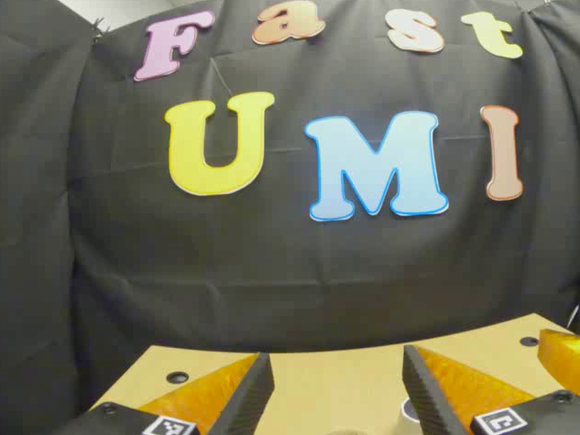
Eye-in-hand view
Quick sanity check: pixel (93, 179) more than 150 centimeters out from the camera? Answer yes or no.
no
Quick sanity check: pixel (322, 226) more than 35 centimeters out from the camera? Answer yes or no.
yes
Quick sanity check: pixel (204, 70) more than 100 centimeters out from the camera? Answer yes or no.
no
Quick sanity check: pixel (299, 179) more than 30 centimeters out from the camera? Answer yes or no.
yes
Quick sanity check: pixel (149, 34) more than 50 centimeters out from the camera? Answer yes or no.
yes
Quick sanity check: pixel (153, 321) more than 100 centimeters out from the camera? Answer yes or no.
no
